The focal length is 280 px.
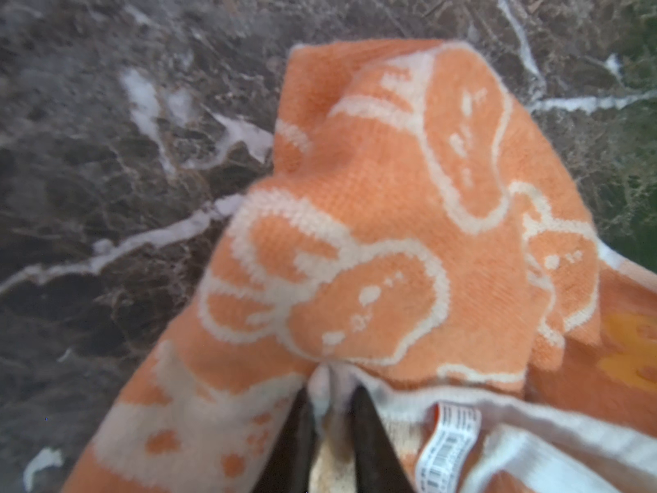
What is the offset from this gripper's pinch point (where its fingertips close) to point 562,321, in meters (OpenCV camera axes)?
(0.087, -0.025, 0.008)

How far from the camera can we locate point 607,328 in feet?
0.373

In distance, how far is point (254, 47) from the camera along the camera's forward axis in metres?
0.081

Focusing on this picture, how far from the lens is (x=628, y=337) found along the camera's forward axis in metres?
0.112

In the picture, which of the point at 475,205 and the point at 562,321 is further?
the point at 562,321

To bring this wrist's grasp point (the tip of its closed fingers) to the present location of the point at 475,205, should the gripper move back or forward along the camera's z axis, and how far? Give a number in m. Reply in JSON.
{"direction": "back", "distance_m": 0.021}

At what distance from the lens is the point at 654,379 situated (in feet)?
0.346

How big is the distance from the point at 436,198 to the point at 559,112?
9.1cm

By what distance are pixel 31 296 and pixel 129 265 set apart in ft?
0.081

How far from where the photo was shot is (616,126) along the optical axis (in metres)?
0.121

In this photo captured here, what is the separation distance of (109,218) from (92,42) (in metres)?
0.042

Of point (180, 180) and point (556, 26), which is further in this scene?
point (556, 26)

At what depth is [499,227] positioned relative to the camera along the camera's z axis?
0.077 meters

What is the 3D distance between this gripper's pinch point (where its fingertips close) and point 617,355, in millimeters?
118

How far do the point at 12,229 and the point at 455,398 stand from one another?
0.136 m

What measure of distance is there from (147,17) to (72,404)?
4.08 inches

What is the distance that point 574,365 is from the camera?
110 mm

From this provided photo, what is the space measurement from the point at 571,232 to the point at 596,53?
7.9 centimetres

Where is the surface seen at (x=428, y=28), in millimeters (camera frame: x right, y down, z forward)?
(34, -69, 94)

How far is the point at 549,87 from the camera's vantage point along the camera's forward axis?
0.109 metres

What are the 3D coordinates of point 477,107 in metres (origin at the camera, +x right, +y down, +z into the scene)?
(0.040, -0.035, 0.074)

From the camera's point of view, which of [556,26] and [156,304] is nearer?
[156,304]

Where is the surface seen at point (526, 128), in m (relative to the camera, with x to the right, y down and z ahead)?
(0.059, -0.033, 0.082)

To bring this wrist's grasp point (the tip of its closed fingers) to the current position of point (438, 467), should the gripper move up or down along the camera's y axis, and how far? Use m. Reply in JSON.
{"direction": "down", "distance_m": 0.019}

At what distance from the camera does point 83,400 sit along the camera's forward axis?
8.1 centimetres
